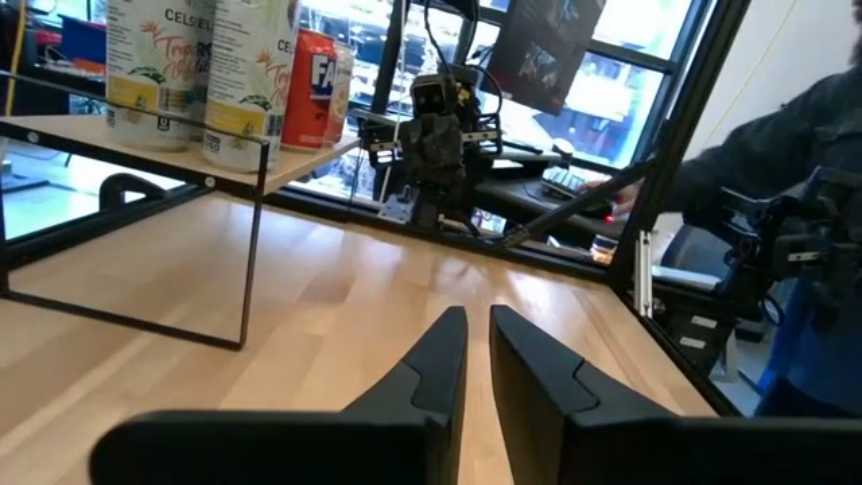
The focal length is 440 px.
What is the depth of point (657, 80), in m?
3.50
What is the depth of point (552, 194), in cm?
113.6
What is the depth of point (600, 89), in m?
3.56
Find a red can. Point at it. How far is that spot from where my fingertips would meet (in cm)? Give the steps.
Where the fingertips would meet: at (475, 323), depth ≈ 11.0 cm
Red can: at (313, 78), depth ≈ 43.7 cm
Ahead = object depth - fingertip depth = 43.7 - 11.0 = 32.7 cm
Right of the fingertips ≈ -13.3 cm
Down from the fingertips ≈ -18.8 cm
Straight-line distance = sqrt(ahead^2 + right^2 + down^2) = sqrt(32.7^2 + (-13.3)^2 + (-18.8)^2) = 40.0 cm
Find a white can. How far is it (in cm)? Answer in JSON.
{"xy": [151, 33], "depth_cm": 30.2}
